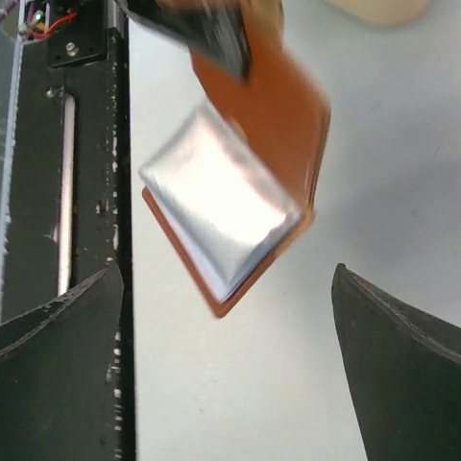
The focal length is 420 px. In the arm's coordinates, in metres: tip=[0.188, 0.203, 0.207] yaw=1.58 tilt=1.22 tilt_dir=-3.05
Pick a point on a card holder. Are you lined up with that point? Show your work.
Card holder: at (270, 112)
Spot straight below the gripper: (278, 328)
Offset right in the picture ≈ 0.018 m
Offset up in the picture ≈ 0.069 m
Picture right, in the arm's axes = (cos(yaw), sin(yaw)) = (cos(1.58), sin(1.58)) = (-0.009, 1.000)
Picture up, in the arm's axes = (-sin(yaw), cos(yaw)) = (-1.000, -0.009)
Move = offset right · picture right + offset up · picture up = 0.018 · (-0.009, 1.000) + 0.069 · (-1.000, -0.009) = (-0.069, 0.017) m
New position = tip + move = (0.188, 0.203) + (-0.069, 0.017) = (0.119, 0.220) m
Distance to move = √((-0.069)² + 0.017²) = 0.071 m
Lined up (within 0.02 m)? 0.071 ≥ 0.02, so no
